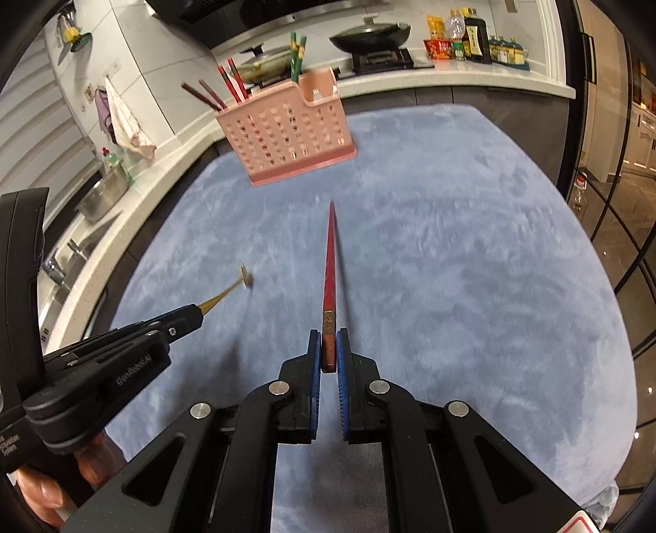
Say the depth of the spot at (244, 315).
24.1 centimeters
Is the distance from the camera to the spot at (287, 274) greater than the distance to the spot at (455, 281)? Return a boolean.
true
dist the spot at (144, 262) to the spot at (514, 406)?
55.9 centimeters
